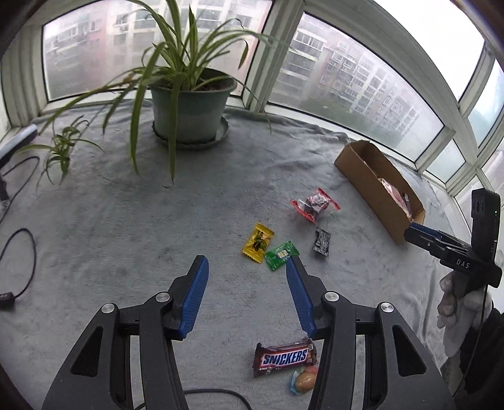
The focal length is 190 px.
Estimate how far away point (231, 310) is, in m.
0.191
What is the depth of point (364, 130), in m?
0.554
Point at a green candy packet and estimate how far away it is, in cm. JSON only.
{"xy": [275, 258], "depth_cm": 23.7}
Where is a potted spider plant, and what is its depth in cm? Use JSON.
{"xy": [189, 93], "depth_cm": 21.7}
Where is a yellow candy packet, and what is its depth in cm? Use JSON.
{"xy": [254, 248], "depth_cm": 23.8}
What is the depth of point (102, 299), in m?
0.151
